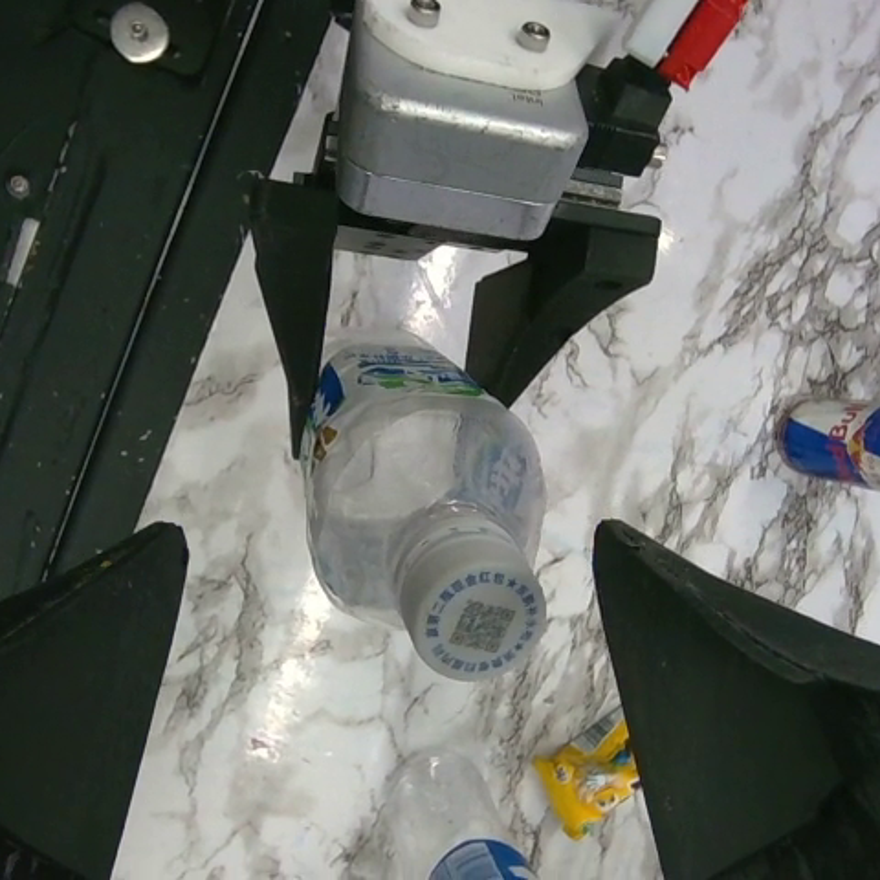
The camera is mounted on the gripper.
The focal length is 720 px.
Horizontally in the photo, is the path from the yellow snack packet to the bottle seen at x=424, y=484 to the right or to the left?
left
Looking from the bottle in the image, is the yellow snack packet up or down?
down
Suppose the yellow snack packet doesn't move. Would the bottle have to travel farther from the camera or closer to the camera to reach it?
farther
